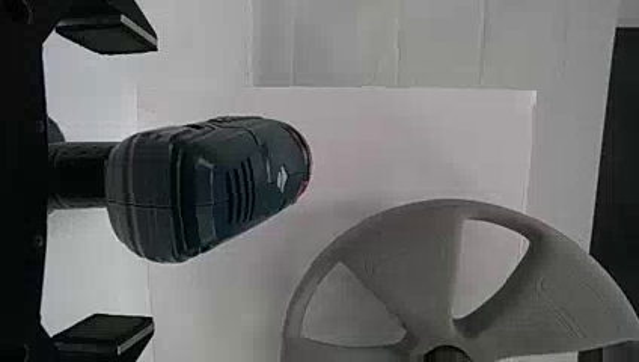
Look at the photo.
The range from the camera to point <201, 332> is 35 cm.
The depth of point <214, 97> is 33 cm.
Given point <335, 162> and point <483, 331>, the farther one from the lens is point <335, 162>.
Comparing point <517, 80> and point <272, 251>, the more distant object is point <517, 80>.
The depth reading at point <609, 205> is 99 cm.
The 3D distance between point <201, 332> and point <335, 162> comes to 23 cm.
